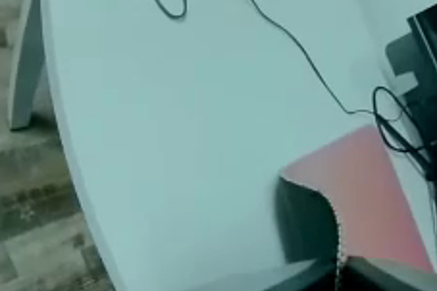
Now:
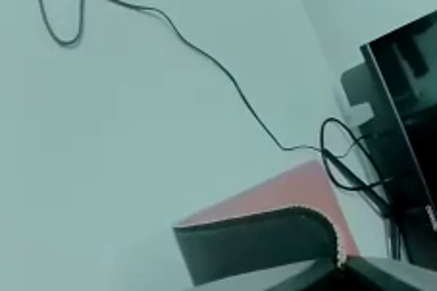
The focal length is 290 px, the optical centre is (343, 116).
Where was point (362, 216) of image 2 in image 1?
[411, 178]
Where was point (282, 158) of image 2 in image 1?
[345, 121]
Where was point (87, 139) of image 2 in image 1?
[205, 98]
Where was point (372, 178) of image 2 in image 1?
[418, 142]
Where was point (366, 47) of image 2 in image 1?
[413, 18]
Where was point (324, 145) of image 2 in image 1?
[377, 110]
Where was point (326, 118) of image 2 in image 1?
[376, 86]
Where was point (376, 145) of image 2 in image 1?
[422, 111]
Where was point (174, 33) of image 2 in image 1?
[254, 8]
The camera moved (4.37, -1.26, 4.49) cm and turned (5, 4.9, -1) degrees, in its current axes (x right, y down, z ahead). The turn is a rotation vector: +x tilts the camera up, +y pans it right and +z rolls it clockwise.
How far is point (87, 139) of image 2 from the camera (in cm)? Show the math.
Same point in image 1: (205, 98)
Lens distortion: too large to triangulate
Depth ≈ 15.1 cm
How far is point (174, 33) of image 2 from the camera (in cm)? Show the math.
Same point in image 1: (254, 8)
Lens distortion: too large to triangulate
Depth ≈ 25.8 cm
